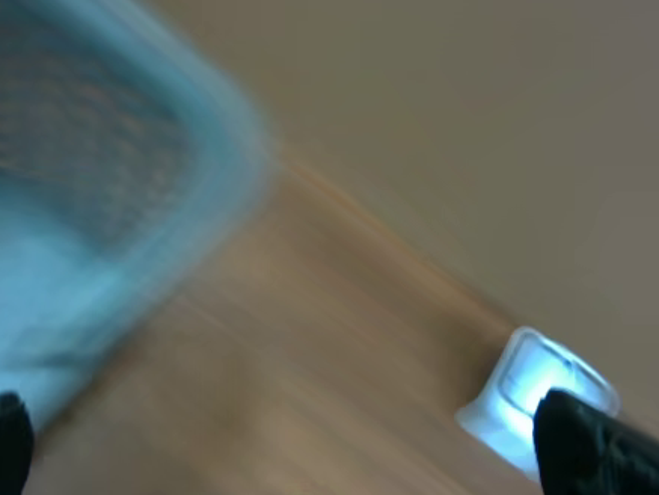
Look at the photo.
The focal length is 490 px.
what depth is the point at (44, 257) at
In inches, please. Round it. 17 inches
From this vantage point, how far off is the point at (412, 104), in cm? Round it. 54 centimetres
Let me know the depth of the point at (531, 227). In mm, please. 570 millimetres
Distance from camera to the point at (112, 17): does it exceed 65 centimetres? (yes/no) no
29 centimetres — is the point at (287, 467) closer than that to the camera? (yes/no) no
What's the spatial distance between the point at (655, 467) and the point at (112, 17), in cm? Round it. 33 centimetres
